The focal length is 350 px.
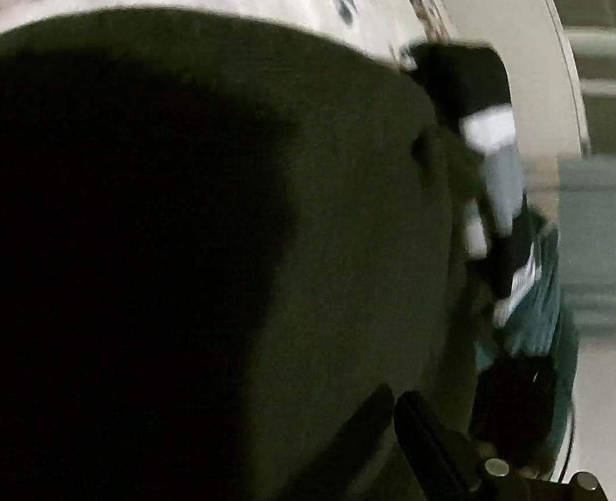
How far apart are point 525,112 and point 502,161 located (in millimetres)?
1171

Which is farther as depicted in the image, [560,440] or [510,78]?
[510,78]

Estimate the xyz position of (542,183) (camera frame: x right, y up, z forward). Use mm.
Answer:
(875, 276, 1068)

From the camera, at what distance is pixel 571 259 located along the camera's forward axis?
1120 millimetres

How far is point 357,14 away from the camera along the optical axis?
0.776 feet

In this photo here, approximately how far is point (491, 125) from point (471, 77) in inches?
1.66

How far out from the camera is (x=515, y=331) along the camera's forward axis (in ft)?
1.933

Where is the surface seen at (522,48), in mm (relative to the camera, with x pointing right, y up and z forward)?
(820, 791, 968)

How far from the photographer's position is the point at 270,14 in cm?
13.6

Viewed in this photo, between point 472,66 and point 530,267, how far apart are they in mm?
188

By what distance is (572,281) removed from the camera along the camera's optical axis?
113.7cm

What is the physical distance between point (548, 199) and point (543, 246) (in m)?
0.653

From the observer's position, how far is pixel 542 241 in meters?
0.620

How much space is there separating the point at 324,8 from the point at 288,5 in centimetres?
4.8

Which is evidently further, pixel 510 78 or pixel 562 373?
pixel 510 78

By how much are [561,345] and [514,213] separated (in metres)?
0.803

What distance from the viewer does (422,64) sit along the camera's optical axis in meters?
0.229

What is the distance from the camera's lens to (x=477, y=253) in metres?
0.262

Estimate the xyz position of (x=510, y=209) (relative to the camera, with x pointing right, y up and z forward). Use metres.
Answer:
(0.165, 0.037, 0.248)

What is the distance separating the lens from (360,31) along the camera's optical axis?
23.8 cm
